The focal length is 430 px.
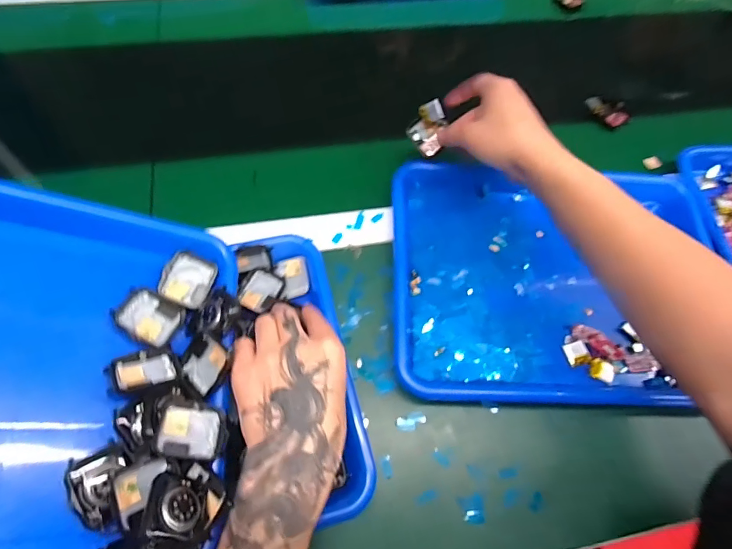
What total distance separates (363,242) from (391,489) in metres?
0.232

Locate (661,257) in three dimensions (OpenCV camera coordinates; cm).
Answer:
(21.0, -1.2, 30.6)

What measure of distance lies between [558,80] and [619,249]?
566 millimetres

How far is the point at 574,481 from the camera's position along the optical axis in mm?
364

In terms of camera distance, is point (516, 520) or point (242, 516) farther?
point (516, 520)

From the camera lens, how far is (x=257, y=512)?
0.257 meters

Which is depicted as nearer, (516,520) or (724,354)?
(724,354)

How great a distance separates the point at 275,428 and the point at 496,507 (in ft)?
0.671

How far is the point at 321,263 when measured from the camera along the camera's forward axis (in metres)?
0.408

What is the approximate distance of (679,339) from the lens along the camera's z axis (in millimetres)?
306

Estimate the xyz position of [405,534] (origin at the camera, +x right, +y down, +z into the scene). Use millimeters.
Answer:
(32, 208, 345)

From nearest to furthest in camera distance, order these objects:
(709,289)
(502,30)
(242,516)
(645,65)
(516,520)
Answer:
1. (242,516)
2. (709,289)
3. (516,520)
4. (502,30)
5. (645,65)

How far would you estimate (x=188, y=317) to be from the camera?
34.7cm

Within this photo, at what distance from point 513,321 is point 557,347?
0.046 meters

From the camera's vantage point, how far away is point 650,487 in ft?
1.183

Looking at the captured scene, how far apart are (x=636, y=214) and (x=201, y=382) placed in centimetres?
34.8

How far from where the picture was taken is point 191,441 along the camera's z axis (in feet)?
0.951

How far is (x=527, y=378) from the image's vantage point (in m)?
0.395

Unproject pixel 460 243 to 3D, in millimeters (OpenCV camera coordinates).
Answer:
(99, -32, 449)

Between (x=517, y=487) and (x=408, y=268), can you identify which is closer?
(x=517, y=487)

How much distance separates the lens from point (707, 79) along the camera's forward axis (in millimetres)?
1101

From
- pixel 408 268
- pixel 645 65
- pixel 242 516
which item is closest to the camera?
pixel 242 516

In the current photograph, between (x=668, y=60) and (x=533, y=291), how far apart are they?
1111 millimetres
